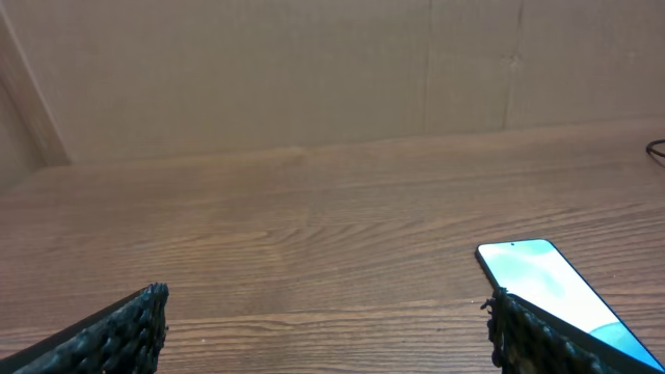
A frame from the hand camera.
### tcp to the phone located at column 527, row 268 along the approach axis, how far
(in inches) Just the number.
6.8

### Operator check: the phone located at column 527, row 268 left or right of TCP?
right

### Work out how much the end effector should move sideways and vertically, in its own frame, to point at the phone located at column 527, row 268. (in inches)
right: 7.0; down: 5.1

